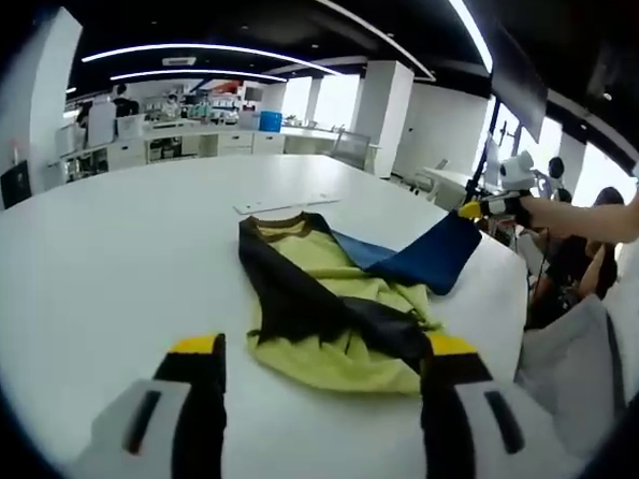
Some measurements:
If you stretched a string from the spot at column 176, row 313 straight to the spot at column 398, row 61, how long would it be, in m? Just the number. 5.175
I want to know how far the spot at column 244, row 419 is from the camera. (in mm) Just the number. 141
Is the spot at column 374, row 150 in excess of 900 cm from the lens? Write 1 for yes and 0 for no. 0
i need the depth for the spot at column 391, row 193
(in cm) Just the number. 82.3
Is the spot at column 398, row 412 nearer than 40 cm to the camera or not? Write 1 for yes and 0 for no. 1
